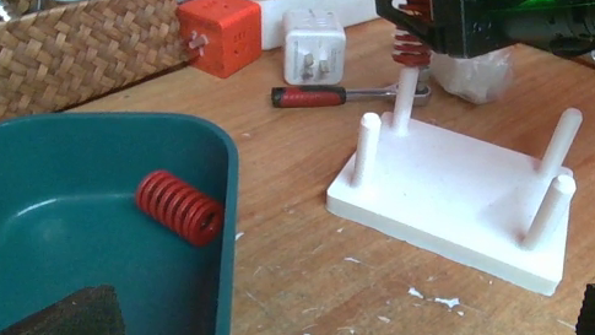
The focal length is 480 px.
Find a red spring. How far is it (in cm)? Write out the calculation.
Location: (167, 198)
Endpoints: (167, 226), (193, 188)
Size in the image = √((193 − 167)² + (226 − 188)²) = 46 px
Physical size ≈ 2.7 cm
Depth = focal length × physical size / size in the image = 480 × 2.7 / 46 = 28.2 cm
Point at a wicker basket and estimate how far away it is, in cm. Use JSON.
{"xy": [47, 60], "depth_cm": 36.4}
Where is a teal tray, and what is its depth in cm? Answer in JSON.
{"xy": [44, 222], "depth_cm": 30.3}
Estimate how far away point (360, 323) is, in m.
0.271
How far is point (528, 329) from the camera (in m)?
0.276
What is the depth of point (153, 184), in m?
0.303
